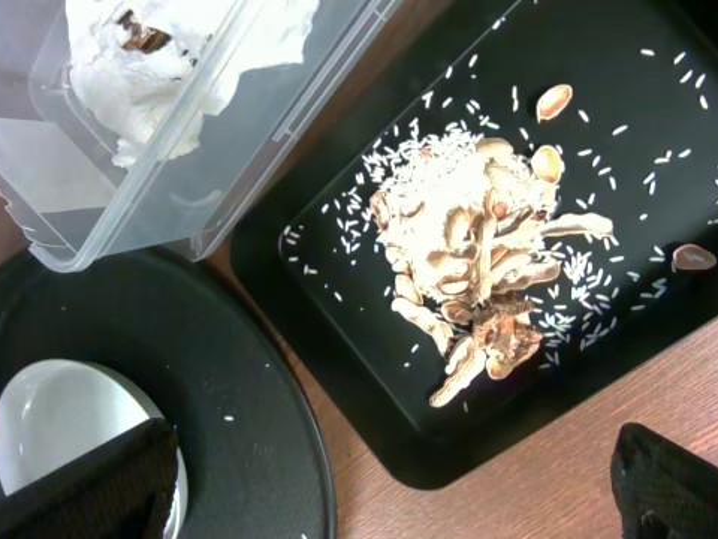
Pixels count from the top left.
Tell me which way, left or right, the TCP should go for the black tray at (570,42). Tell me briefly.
The answer is right.

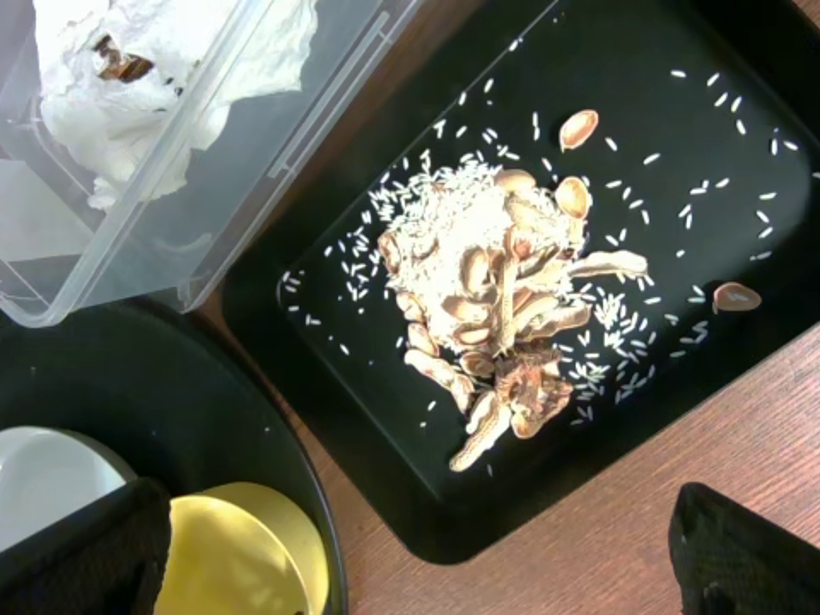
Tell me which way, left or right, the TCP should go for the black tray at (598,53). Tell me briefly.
The answer is right.

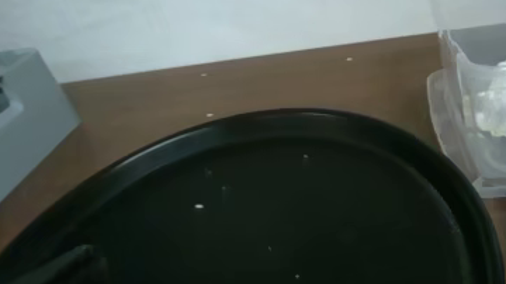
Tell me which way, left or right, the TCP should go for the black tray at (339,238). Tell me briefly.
The answer is right.

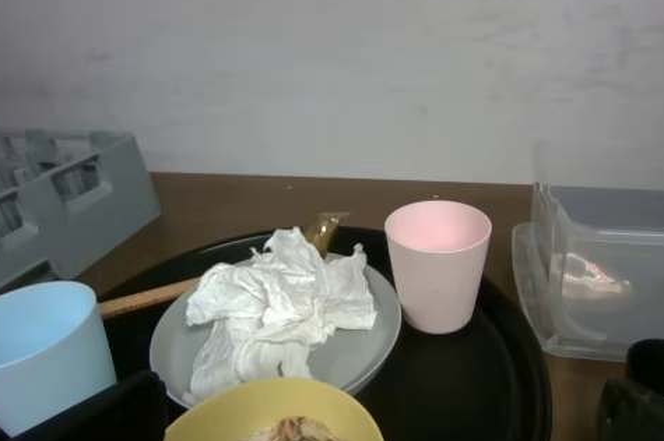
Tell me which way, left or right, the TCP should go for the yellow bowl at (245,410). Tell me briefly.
The answer is left.

